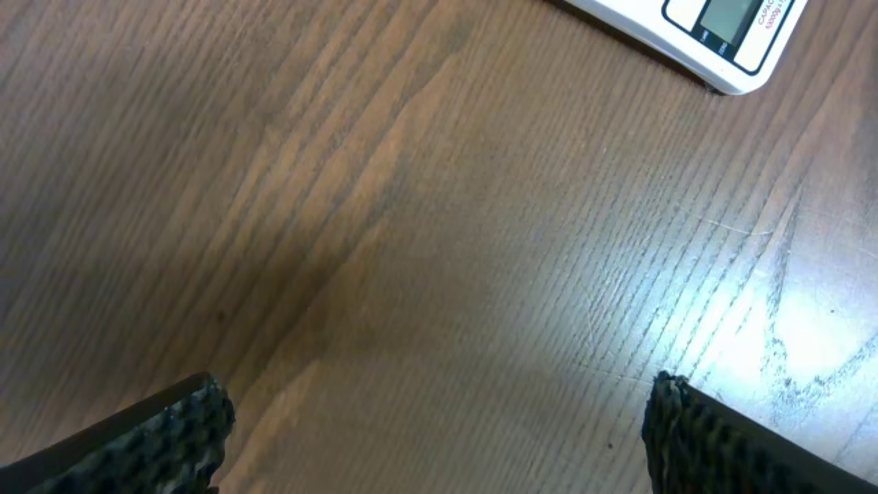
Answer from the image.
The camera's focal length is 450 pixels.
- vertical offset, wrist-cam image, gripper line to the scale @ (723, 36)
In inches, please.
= 2.8 up
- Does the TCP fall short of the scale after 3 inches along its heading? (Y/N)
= Y
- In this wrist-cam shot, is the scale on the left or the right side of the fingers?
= right
